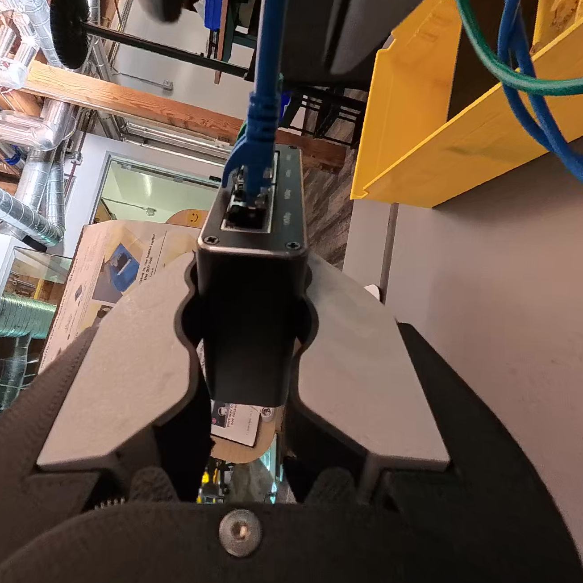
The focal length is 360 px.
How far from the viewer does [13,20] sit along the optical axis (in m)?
2.258

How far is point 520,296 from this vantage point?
32.2cm

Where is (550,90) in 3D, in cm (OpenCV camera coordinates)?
(8.4, -6.7, 12.8)

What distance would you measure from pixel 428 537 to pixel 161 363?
58 mm

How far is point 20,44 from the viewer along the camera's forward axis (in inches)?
103.14

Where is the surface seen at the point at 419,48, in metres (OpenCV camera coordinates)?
(0.156, -0.304, 0.462)

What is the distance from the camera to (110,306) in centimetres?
53.2

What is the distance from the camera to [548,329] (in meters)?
0.293

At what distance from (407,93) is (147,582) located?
0.556 metres

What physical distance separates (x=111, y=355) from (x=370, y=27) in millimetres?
84

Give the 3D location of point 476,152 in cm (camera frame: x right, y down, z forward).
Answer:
(15.8, -12.2, 33.0)

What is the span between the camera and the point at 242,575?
0.046 metres

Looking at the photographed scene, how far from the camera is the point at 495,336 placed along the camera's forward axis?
338 millimetres

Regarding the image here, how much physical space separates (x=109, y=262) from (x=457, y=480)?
591 mm

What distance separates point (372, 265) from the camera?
0.597 metres

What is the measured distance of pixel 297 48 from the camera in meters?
0.968
